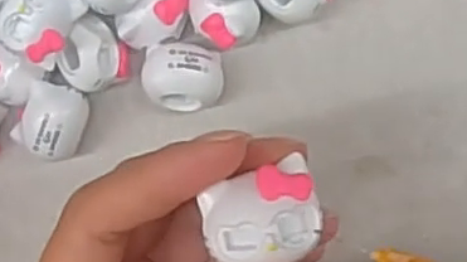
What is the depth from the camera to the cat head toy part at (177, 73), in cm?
25.2
